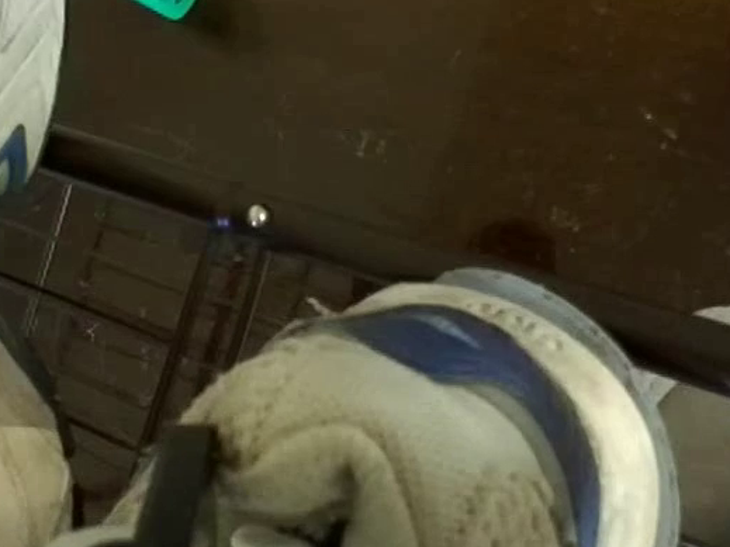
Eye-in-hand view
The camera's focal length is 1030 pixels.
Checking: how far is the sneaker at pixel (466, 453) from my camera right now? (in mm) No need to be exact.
Around 157 mm
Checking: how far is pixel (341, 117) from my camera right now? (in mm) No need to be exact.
Around 604 mm
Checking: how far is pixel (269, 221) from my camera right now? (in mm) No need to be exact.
Around 249 mm
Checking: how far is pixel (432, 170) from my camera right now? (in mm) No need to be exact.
Around 579 mm
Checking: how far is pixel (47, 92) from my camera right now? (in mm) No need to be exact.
Around 267 mm
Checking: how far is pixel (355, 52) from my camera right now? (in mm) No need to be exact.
Around 605 mm
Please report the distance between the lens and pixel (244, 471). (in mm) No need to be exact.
Around 154 mm
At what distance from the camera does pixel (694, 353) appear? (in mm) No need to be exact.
Around 211 mm
